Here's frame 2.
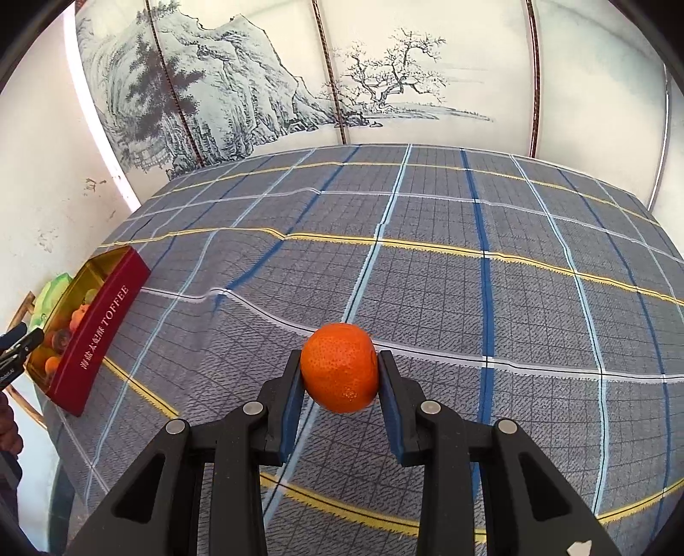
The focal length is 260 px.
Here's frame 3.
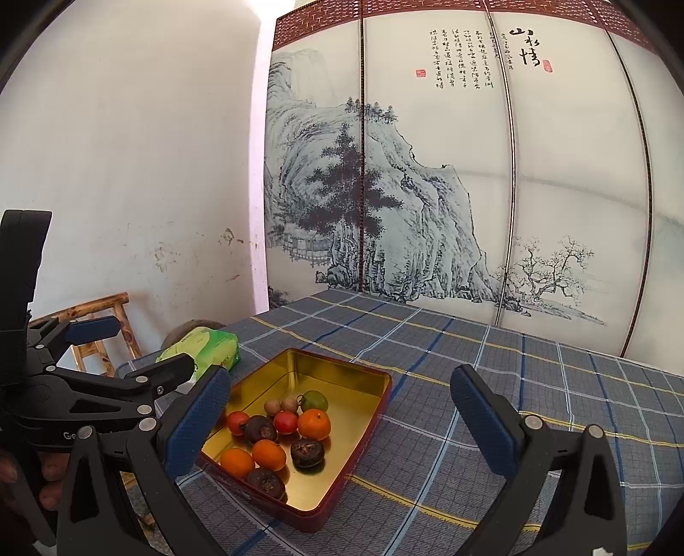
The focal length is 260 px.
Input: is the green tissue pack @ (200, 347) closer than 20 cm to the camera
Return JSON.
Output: {"answer": false}
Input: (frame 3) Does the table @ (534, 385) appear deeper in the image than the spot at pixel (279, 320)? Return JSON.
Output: {"answer": false}
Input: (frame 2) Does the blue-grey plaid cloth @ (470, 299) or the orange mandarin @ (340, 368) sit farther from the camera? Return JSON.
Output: {"answer": "blue-grey plaid cloth"}
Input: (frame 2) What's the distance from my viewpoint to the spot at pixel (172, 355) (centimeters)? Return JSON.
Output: {"answer_cm": 19.8}
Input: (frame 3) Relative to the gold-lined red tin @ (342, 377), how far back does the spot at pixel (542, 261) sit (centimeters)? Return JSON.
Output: {"answer_cm": 20.8}
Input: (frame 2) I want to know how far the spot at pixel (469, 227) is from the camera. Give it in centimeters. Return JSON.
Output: {"answer_cm": 24.8}
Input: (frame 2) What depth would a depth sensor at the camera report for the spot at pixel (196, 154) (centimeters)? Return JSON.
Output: {"answer_cm": 70.4}
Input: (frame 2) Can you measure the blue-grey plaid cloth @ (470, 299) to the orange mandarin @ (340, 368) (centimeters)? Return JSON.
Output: {"answer_cm": 13.7}
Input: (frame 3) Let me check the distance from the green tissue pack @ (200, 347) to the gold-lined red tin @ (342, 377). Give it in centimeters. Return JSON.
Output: {"answer_cm": 23.0}
